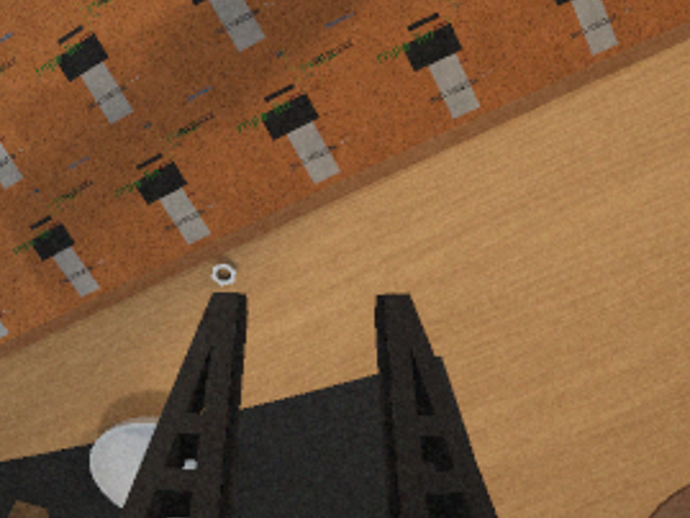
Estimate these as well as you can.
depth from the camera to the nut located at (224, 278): 39.5 centimeters
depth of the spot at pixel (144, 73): 104.9 centimeters
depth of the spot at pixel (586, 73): 35.9 centimeters
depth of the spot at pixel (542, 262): 39.3 centimeters
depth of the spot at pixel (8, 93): 106.0 centimeters
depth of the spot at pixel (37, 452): 47.2 centimeters
